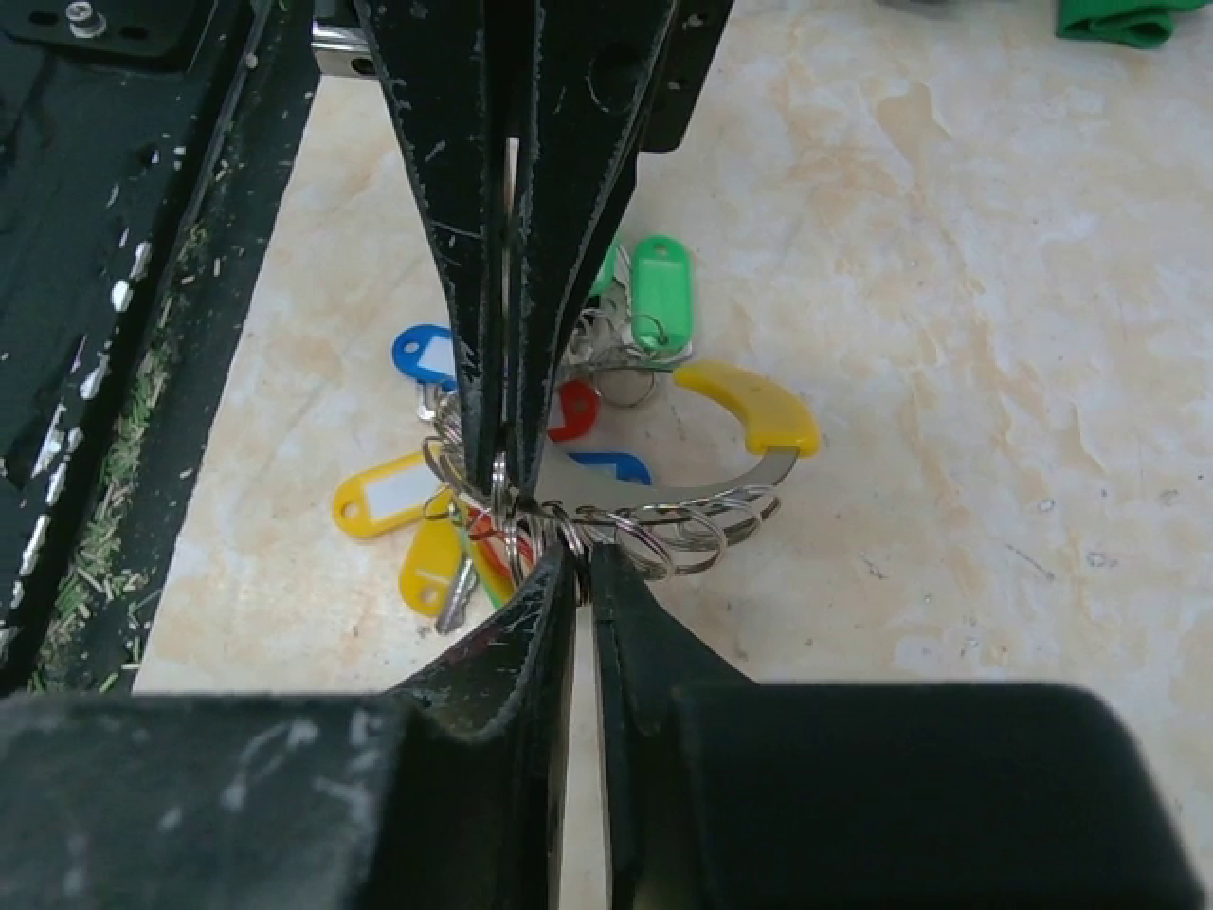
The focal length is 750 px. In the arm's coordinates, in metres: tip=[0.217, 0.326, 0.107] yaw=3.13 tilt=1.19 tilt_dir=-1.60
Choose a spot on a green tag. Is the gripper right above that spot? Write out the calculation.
Green tag: pixel (664, 294)
Where the gripper would land: (570, 617)
Offset right in the picture: about 0.033 m
Offset up in the picture: about 0.116 m
Picture right, in the arm's axes = (cos(yaw), sin(yaw)) = (cos(3.13), sin(3.13)) = (-1.000, 0.012)
Picture up, in the arm's axes = (-sin(yaw), cos(yaw)) = (-0.012, -1.000)
Move = offset right * picture right + offset up * picture up = 0.033 * (-1.000, 0.012) + 0.116 * (-0.012, -1.000) = (-0.034, -0.116) m
Goal = tip + move = (0.217, 0.326) + (-0.034, -0.116) = (0.183, 0.210) m
Distance to move = sqrt((-0.034)^2 + (-0.116)^2) = 0.121 m
Lined up (within 0.02 m)? 0.121 >= 0.02, so no
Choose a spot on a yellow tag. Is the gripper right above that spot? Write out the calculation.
Yellow tag: pixel (385, 497)
Where the gripper would land: (570, 617)
Offset right in the picture: about -0.061 m
Offset up in the picture: about 0.038 m
Picture right, in the arm's axes = (cos(yaw), sin(yaw)) = (cos(3.13), sin(3.13)) = (-1.000, 0.012)
Picture up, in the arm's axes = (-sin(yaw), cos(yaw)) = (-0.012, -1.000)
Move = offset right * picture right + offset up * picture up = -0.061 * (-1.000, 0.012) + 0.038 * (-0.012, -1.000) = (0.061, -0.039) m
Goal = tip + move = (0.217, 0.326) + (0.061, -0.039) = (0.278, 0.287) m
Distance to move = sqrt(0.061^2 + (-0.039)^2) = 0.072 m
Lined up (within 0.02 m)? 0.072 >= 0.02, so no
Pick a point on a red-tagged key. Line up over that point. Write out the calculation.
Red-tagged key: pixel (575, 408)
Where the gripper would land: (570, 617)
Offset right in the picture: about 0.000 m
Offset up in the picture: about 0.071 m
Picture right, in the arm's axes = (cos(yaw), sin(yaw)) = (cos(3.13), sin(3.13)) = (-1.000, 0.012)
Picture up, in the arm's axes = (-sin(yaw), cos(yaw)) = (-0.012, -1.000)
Move = offset right * picture right + offset up * picture up = 0.000 * (-1.000, 0.012) + 0.071 * (-0.012, -1.000) = (-0.001, -0.071) m
Goal = tip + move = (0.217, 0.326) + (-0.001, -0.071) = (0.216, 0.255) m
Distance to move = sqrt((-0.001)^2 + (-0.071)^2) = 0.071 m
Lined up to begin with (within 0.02 m)? 0.071 >= 0.02, so no
